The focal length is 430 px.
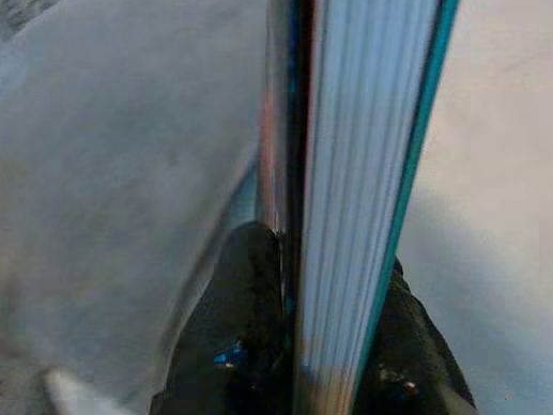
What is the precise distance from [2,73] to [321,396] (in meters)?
0.340

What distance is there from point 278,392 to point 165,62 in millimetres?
282

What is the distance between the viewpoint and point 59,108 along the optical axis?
286 mm

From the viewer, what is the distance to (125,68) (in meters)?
0.296

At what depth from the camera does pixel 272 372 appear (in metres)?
0.061

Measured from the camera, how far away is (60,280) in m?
0.263

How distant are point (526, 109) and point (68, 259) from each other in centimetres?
30.3

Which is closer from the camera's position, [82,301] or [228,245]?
[228,245]

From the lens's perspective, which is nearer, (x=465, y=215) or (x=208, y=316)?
(x=208, y=316)

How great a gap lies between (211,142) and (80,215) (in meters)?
0.098

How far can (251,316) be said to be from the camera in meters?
0.063

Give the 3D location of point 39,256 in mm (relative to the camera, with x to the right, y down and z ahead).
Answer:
(-147, 30, 264)

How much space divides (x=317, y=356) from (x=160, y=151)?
247mm

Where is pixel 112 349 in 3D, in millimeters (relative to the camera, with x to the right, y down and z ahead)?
(-105, 91, 274)

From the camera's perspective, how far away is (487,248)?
0.242 metres

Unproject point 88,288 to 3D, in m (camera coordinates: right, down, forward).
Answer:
(-0.116, 0.050, 0.264)

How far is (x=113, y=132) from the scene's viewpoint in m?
0.282

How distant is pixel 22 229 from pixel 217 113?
147 millimetres

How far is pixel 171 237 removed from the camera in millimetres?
286

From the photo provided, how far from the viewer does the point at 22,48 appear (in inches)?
12.25

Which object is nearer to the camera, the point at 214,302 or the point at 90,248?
the point at 214,302
